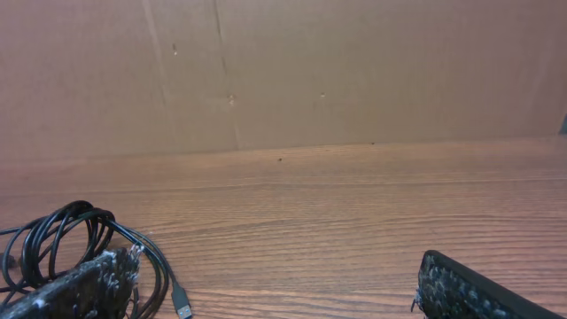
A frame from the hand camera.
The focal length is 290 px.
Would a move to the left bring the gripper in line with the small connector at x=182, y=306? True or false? true
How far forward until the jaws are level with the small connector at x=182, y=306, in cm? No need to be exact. 13
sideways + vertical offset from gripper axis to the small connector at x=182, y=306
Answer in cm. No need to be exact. left by 10 and down by 19
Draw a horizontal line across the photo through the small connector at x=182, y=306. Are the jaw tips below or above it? above
